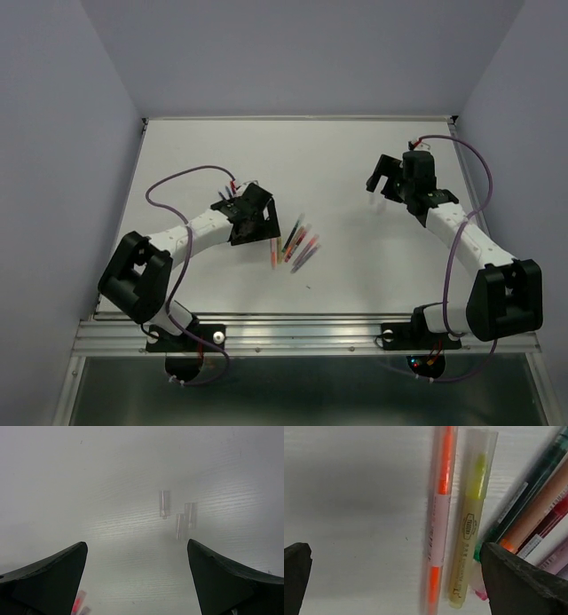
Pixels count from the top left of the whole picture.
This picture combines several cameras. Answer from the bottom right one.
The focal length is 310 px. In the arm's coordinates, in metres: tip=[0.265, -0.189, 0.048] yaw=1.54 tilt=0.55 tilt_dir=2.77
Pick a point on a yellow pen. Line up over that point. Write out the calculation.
Yellow pen: at (471, 518)
Spot straight below the gripper: (384, 518)
Offset right in the picture ≈ 0.052 m
Offset up in the picture ≈ -0.001 m
Picture right, in the arm's axes = (cos(yaw), sin(yaw)) = (cos(1.54), sin(1.54)) = (0.031, 1.000)
Picture up, in the arm's axes = (-sin(yaw), cos(yaw)) = (-1.000, 0.031)
Move = offset right × picture right + offset up × picture up = 0.052 × (0.031, 1.000) + (-0.001) × (-1.000, 0.031) = (0.003, 0.052) m
New position = tip + move = (0.265, -0.189) + (0.003, 0.052) = (0.268, -0.137) m
Distance to move = √(0.003² + 0.052²) = 0.052 m
Lined up before moving (within 0.02 m)? 0.052 ≥ 0.02, so no
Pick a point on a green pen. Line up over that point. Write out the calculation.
Green pen: at (550, 469)
Spot straight below the gripper: (384, 518)
Offset right in the picture ≈ 0.099 m
Offset up in the picture ≈ 0.026 m
Picture right, in the arm's axes = (cos(yaw), sin(yaw)) = (cos(1.54), sin(1.54)) = (0.031, 1.000)
Picture up, in the arm's axes = (-sin(yaw), cos(yaw)) = (-1.000, 0.031)
Move = offset right × picture right + offset up × picture up = 0.099 × (0.031, 1.000) + 0.026 × (-1.000, 0.031) = (-0.023, 0.100) m
New position = tip + move = (0.265, -0.189) + (-0.023, 0.100) = (0.242, -0.089) m
Distance to move = √((-0.023)² + 0.100²) = 0.103 m
Lined up before moving (within 0.02 m)? 0.103 ≥ 0.02, so no
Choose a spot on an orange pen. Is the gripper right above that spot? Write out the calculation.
Orange pen: at (441, 502)
Spot straight below the gripper: (384, 518)
Offset right in the picture ≈ 0.034 m
Offset up in the picture ≈ 0.009 m
Picture right, in the arm's axes = (cos(yaw), sin(yaw)) = (cos(1.54), sin(1.54)) = (0.031, 1.000)
Picture up, in the arm's axes = (-sin(yaw), cos(yaw)) = (-1.000, 0.031)
Move = offset right × picture right + offset up × picture up = 0.034 × (0.031, 1.000) + 0.009 × (-1.000, 0.031) = (-0.008, 0.034) m
New position = tip + move = (0.265, -0.189) + (-0.008, 0.034) = (0.257, -0.155) m
Distance to move = √((-0.008)² + 0.034²) = 0.035 m
Lined up (within 0.02 m)? 0.035 ≥ 0.02, so no
